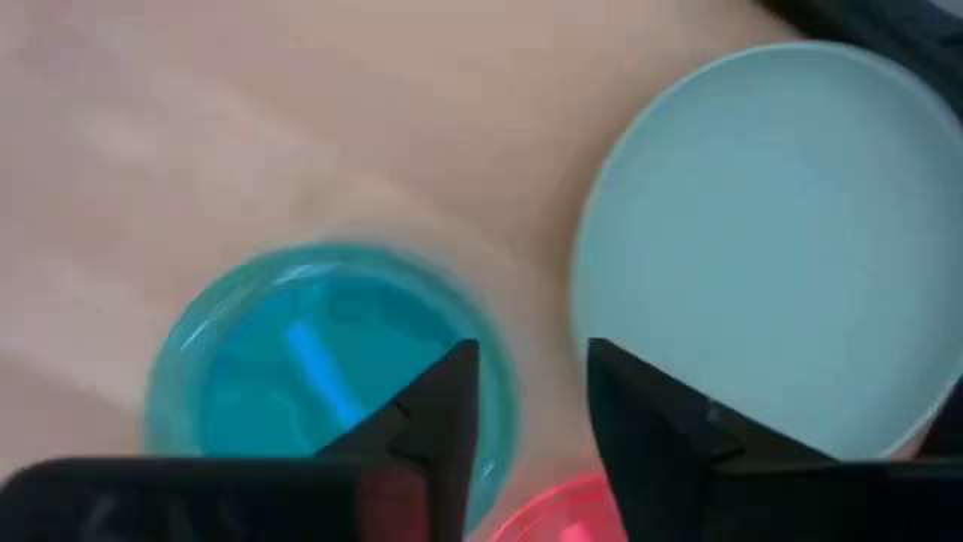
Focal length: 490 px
The blue plate located at (325, 375) sits toward which compass direction, east or west, if this photo was taken with the camera level and looking north? Answer: West.
To tow the blue plate located at (325, 375) toward the nearer side edge of the picture, do you pull it left? Answer: Yes.
